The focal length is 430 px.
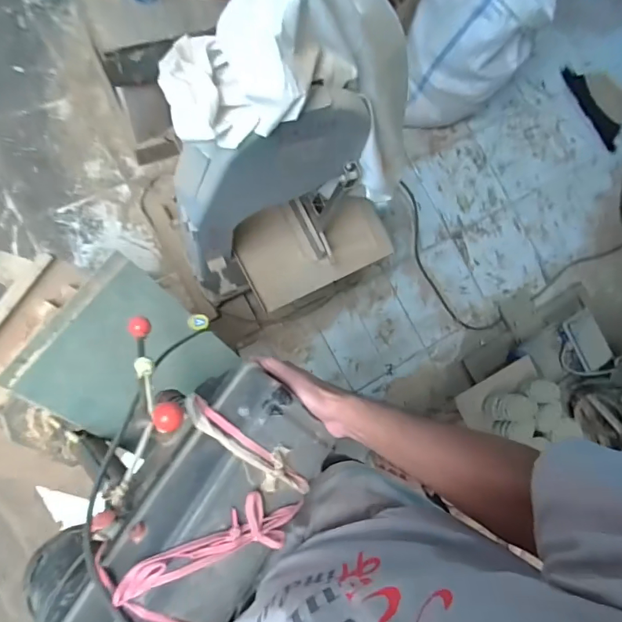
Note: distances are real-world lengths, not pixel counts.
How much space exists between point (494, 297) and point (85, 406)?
1353mm

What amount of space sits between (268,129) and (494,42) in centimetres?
110.9

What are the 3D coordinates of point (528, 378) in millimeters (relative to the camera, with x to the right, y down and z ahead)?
(565, 178, 1076)

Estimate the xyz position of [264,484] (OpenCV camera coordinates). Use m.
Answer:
(-0.047, 0.179, 0.426)

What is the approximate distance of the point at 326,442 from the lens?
48.6cm

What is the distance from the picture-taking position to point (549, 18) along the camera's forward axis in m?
1.238

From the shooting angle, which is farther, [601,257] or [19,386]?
[601,257]

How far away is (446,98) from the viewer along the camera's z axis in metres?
1.481

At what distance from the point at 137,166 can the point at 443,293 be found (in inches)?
42.34

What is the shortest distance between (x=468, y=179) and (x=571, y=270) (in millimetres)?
549

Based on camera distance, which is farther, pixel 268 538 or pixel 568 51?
pixel 568 51

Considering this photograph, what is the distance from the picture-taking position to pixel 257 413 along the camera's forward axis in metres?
0.425

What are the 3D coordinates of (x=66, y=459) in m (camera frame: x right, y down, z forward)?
(-0.397, 0.245, 0.693)

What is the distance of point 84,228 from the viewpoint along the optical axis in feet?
4.368

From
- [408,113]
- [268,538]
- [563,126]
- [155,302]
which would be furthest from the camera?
[563,126]

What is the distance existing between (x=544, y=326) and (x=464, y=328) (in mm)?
270

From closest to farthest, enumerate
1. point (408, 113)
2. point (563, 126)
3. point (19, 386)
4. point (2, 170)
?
point (19, 386) → point (2, 170) → point (408, 113) → point (563, 126)

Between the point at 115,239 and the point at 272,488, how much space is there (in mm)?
1120

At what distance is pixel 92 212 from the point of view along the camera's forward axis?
4.400 feet

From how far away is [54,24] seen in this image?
1.419m

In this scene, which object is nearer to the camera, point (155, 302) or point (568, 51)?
point (155, 302)

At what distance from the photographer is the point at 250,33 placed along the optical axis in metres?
0.491

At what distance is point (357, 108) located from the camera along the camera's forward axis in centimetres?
60.9
